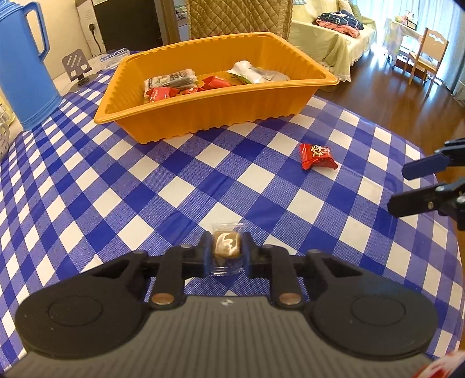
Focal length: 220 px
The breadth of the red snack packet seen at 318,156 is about 2 centimetres.
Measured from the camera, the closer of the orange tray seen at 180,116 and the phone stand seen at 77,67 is the orange tray.
